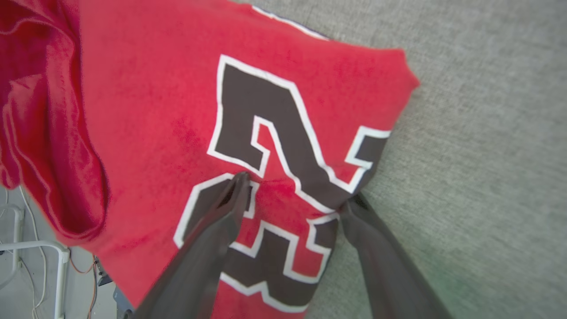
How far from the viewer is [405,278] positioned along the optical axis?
0.196 feet

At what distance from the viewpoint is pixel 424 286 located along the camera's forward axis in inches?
2.24
